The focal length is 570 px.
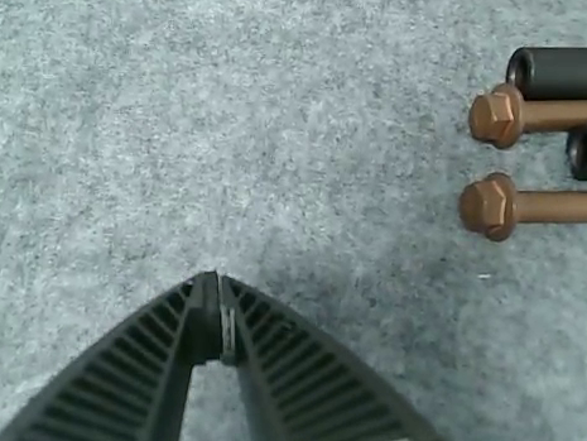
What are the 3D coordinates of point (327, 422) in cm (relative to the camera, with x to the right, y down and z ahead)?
(0.5, 3.0, 8.7)

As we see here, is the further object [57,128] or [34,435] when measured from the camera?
[57,128]

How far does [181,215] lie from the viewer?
0.178m

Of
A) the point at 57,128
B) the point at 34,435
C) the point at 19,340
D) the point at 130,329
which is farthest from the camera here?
the point at 57,128

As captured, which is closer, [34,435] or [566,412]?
[34,435]

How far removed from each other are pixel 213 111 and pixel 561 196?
112mm

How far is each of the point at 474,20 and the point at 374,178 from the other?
0.254 feet

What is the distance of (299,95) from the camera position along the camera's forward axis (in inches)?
7.74

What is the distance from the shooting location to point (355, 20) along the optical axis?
0.211m

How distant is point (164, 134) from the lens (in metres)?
0.188

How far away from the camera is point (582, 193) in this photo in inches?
7.04

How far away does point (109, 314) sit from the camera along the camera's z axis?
0.545 ft

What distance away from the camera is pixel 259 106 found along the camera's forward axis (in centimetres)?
19.4

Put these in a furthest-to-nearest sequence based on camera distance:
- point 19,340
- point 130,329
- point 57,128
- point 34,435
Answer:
1. point 57,128
2. point 19,340
3. point 130,329
4. point 34,435

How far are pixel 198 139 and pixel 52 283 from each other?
6.5cm

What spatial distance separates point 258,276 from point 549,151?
0.106 metres

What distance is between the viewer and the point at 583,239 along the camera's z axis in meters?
0.185

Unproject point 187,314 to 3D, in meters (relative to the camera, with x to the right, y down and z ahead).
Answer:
(-0.021, 0.019, 0.115)

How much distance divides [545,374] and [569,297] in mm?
25

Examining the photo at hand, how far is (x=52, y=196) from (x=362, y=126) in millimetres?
105

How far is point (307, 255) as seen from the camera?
177 millimetres

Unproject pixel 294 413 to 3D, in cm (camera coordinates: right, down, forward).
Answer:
(0.0, 2.9, 8.9)

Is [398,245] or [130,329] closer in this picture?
[130,329]
